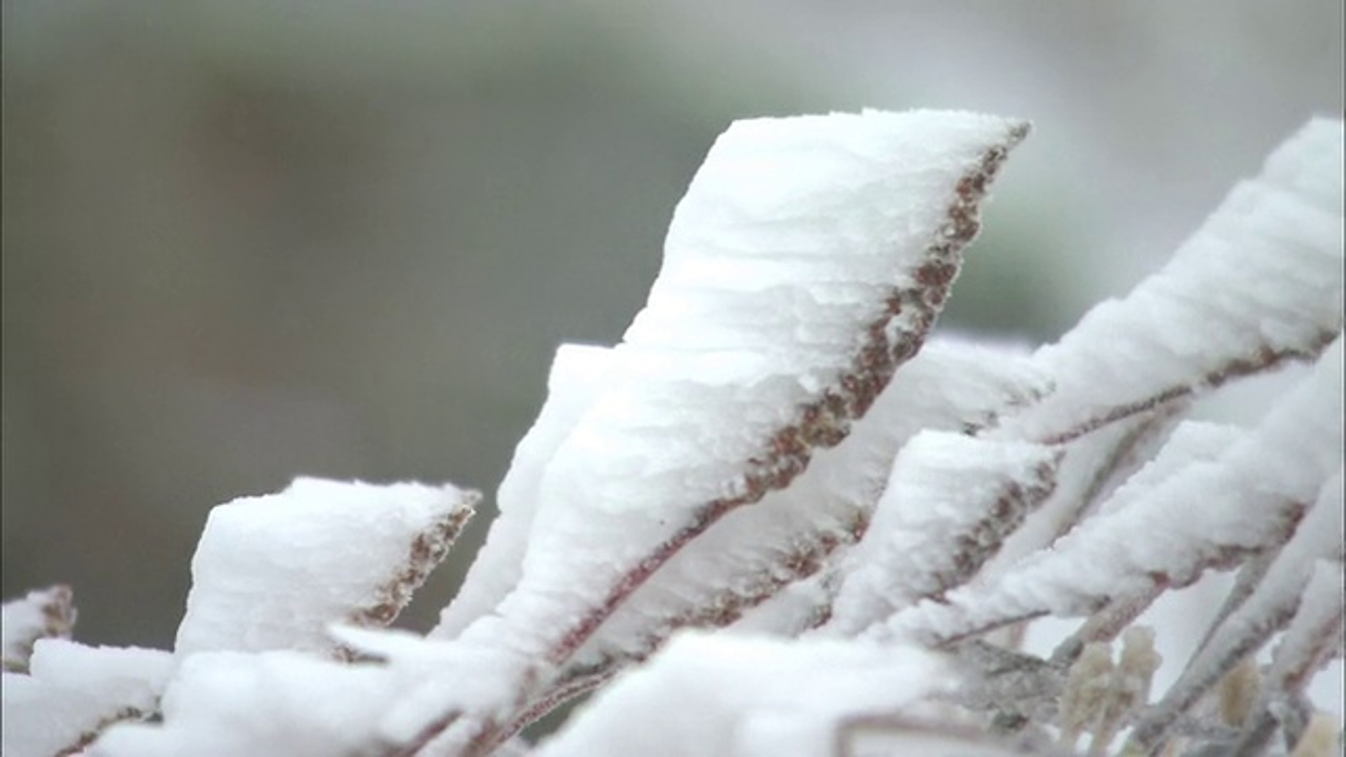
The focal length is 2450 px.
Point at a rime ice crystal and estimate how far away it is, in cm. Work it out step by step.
Location: (756, 339)
Edge pixels: (495, 642), (945, 116)
Size in pixels = sqrt((945 - 495)^2 + (642 - 116)^2) = 692 px
Physical size: about 9.6 cm
Distance from the camera = focal length * physical size / size in pixels = 2450 * 9.6 / 692 = 34.0 cm
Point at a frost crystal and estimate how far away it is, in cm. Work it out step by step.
Location: (314, 562)
Edge pixels: (188, 608), (476, 497)
Size in pixels = sqrt((476 - 188)^2 + (608 - 497)^2) = 309 px
Physical size: about 4.7 cm
Distance from the camera = focal length * physical size / size in pixels = 2450 * 4.7 / 309 = 37.3 cm
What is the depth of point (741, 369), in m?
0.34
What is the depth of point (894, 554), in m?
0.34
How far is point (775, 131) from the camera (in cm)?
35.0
